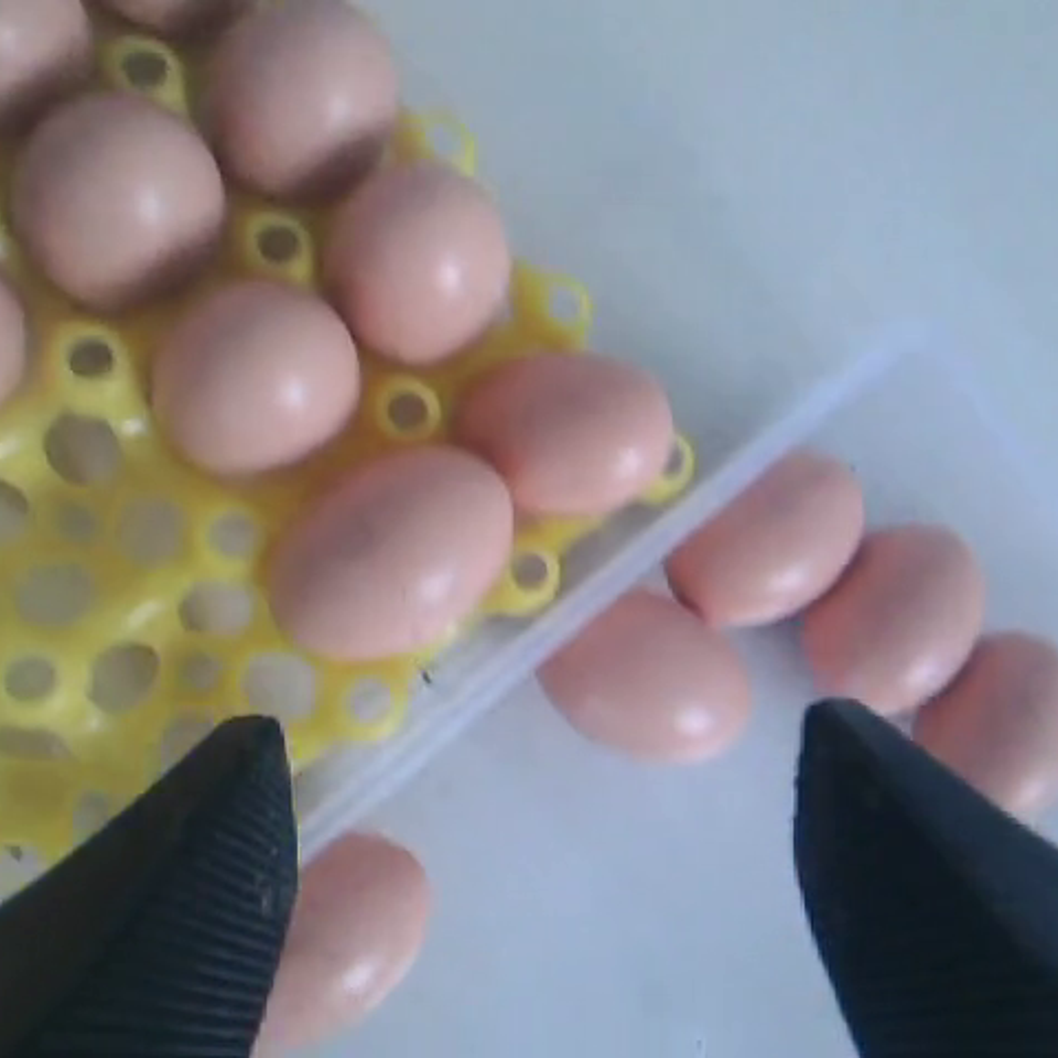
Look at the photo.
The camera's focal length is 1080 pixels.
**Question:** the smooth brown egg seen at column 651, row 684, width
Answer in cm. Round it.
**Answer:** About 5 cm across.

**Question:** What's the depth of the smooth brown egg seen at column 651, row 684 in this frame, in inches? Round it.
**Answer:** The depth is 10 in.

